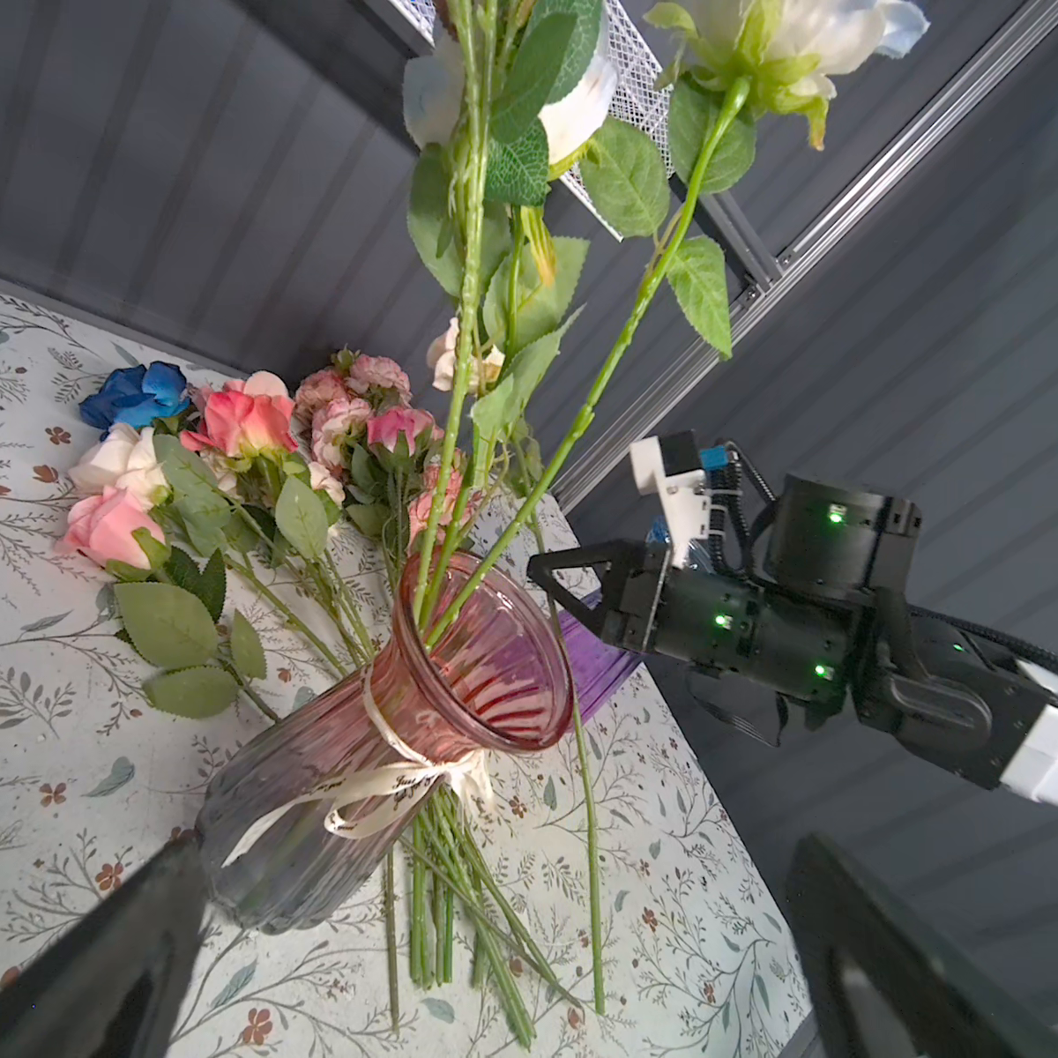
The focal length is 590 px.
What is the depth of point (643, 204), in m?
0.24
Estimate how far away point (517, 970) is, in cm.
42.2
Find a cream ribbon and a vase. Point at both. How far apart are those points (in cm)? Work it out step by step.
Cream ribbon: at (404, 780), depth ~ 25.8 cm
Vase: at (333, 743), depth ~ 27.1 cm
Gap across the image ~ 3.6 cm
Depth gap = 27.1 - 25.8 = 1.3 cm
Distance = sqrt(gap across the image**2 + depth gap**2) = sqrt(3.6**2 + 1.3**2) = 3.8 cm
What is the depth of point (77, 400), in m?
0.47
